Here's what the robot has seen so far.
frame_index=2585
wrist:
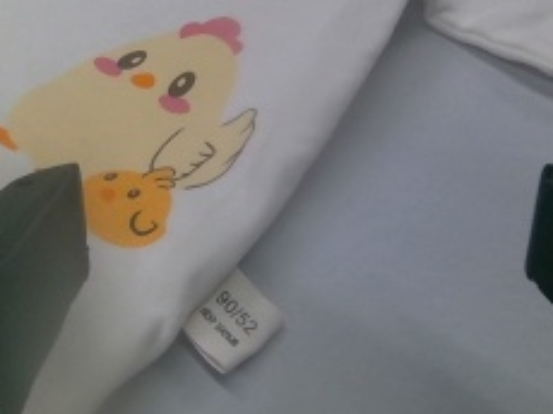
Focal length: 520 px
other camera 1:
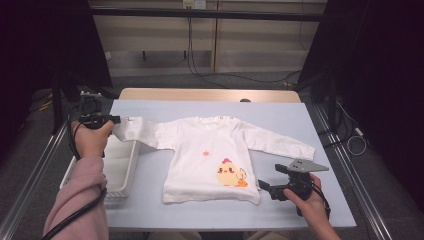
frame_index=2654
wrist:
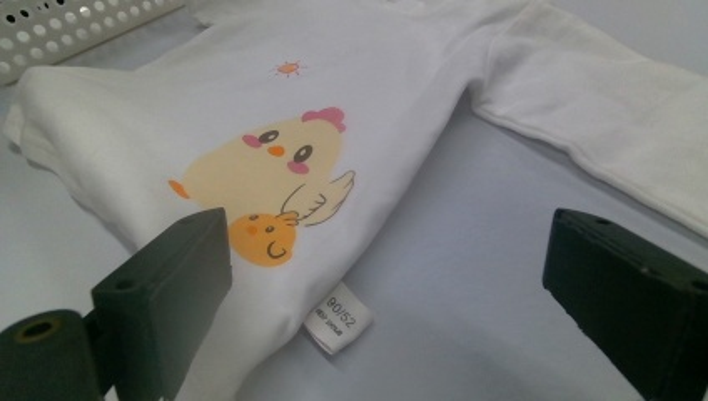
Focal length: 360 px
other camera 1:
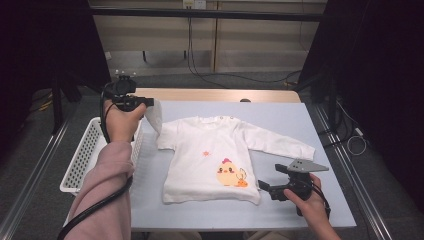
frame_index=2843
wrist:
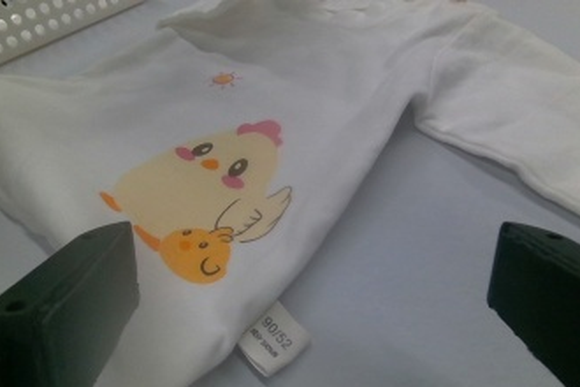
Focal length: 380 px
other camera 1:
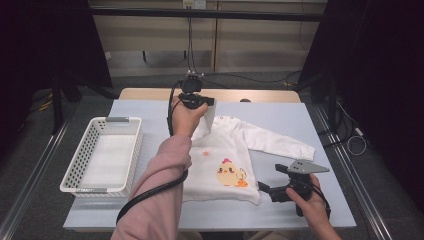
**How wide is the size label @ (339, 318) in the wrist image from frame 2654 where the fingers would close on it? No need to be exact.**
Around 0.02 m.

